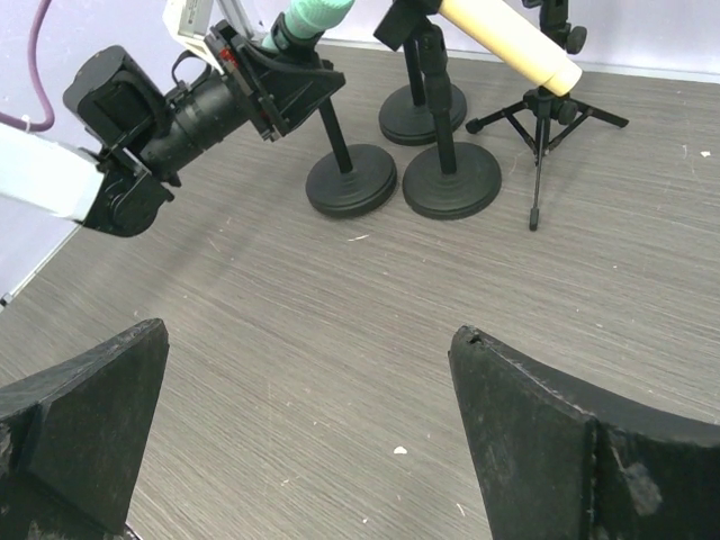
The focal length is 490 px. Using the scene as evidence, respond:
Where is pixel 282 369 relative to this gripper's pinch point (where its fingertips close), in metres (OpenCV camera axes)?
(-0.062, 0.081, 0.339)

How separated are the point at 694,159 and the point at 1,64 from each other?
2.767 ft

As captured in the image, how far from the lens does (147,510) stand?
1.429 ft

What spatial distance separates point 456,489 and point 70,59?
0.769m

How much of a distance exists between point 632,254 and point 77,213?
50.1 cm

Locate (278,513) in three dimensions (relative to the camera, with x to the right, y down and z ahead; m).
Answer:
(-0.070, 0.209, 0.409)

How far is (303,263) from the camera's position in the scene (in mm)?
559

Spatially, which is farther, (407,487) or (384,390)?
(384,390)

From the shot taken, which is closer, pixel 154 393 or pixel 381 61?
pixel 154 393

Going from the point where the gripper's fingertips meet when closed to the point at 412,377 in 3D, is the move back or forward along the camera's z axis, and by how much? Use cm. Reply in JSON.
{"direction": "forward", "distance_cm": 30.3}

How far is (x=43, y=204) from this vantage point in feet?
1.247

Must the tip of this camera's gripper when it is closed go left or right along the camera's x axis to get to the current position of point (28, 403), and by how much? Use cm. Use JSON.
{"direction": "left", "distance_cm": 4.1}

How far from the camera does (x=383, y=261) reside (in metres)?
0.533

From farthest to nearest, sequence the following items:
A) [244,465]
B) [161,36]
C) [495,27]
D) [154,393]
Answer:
[161,36], [244,465], [495,27], [154,393]

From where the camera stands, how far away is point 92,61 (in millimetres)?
395

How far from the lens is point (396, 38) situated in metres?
0.420

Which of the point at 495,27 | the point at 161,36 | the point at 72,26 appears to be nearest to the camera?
the point at 495,27

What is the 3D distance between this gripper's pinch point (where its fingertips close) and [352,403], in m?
0.319

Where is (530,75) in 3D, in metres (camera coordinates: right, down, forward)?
(0.137, -0.158, 0.409)

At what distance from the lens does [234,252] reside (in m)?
0.594

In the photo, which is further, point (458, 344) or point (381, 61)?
point (381, 61)

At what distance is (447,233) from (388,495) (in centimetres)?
27.0

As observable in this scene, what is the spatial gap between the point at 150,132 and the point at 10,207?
423 millimetres

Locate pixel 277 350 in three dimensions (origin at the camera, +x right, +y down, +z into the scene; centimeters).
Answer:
(-8.7, 8.4, 50.1)

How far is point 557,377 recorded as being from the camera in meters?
0.104

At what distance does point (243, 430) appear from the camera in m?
0.460

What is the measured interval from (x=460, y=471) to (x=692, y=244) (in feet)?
0.960
